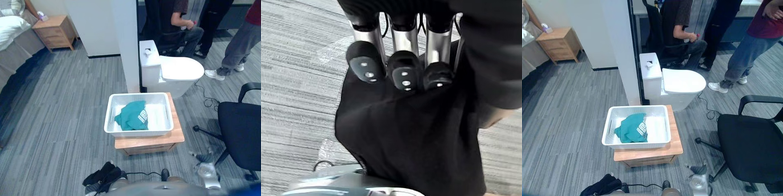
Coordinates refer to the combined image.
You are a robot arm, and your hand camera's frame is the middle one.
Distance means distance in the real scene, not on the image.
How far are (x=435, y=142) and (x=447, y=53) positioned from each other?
0.180 feet

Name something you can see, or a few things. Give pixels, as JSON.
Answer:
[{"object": "fabric", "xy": [413, 136]}]

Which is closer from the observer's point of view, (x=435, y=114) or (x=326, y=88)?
(x=435, y=114)

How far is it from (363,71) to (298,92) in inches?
22.63

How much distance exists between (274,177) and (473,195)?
1.991ft

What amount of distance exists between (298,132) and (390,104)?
54.9cm

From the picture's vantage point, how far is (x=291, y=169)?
1.790 feet

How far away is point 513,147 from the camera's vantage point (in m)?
0.689

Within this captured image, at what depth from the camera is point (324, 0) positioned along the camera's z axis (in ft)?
2.323

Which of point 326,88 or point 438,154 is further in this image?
point 326,88

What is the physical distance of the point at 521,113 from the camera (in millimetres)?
732

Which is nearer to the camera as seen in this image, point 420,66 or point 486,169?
point 420,66

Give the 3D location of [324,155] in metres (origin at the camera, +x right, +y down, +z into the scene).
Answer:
(-0.209, 0.183, 0.566)

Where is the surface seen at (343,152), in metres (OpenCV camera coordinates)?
(-0.153, 0.178, 0.577)

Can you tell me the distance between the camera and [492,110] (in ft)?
0.306

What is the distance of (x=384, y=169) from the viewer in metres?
0.115

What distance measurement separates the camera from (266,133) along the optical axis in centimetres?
56.3

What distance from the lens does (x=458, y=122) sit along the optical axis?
0.100m
